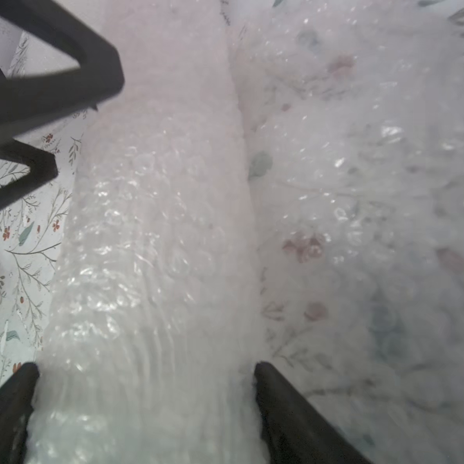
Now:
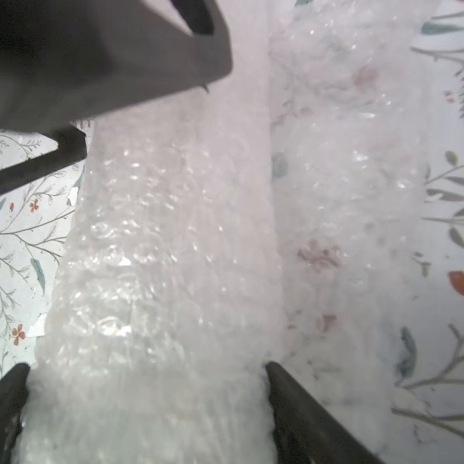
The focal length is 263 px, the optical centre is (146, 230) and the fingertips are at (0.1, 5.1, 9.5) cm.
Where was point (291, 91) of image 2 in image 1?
[272, 91]
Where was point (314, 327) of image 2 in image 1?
[302, 318]
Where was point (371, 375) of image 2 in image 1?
[362, 363]
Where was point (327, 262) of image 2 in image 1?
[313, 252]
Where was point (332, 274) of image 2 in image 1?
[319, 263]
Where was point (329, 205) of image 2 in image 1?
[312, 195]
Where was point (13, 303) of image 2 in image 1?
[40, 314]
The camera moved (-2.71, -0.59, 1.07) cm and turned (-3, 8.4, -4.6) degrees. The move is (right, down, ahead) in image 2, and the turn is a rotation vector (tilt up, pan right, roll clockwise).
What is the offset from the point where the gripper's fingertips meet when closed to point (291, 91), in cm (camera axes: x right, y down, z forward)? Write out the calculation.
In image 1: (272, 91)
Lens distortion: small
Corrected for the turn = (272, 91) rotated by (3, -8.4, 4.6) degrees = (241, 91)
Shift in x = 241 - 291 = -50 px
Pixels from centre = 241 - 146 = 95 px
Depth = (focal length · move right - pixels from centre · move ahead) / shift = (263 · (-2.71) - 95 · 1.07) / (-50) = (-712.73 - 101.65) / (-50) = -814.38 / (-50) = 16.3 cm
Right of the camera ≈ 9.0 cm
Down from the camera ≈ -8.0 cm
Offset = (right, down, depth) - fingertips = (9.0, -8.0, 16.3) - (0.1, 5.1, 9.5) = (8.9, -13.1, 6.8) cm
Between the fingers? no
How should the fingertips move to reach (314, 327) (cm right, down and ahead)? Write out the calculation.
In image 1: (302, 318)
Lens distortion: small
Corrected for the turn = (302, 318) rotated by (3, -8.4, 4.6) degrees = (246, 307)
Shift in x = 246 - 314 = -68 px
Pixels from centre = 246 - 146 = 100 px
Depth = (focal length · move right - pixels from centre · move ahead) / shift = (263 · (-2.71) - 100 · 1.07) / (-68) = (-712.73 - 107) / (-68) = -819.73 / (-68) = 12.1 cm
Right of the camera ≈ 7.7 cm
Down from the camera ≈ 4.2 cm
Offset = (right, down, depth) - fingertips = (7.7, 4.2, 12.1) - (0.1, 5.1, 9.5) = (7.6, -0.9, 2.6) cm
Between the fingers? no
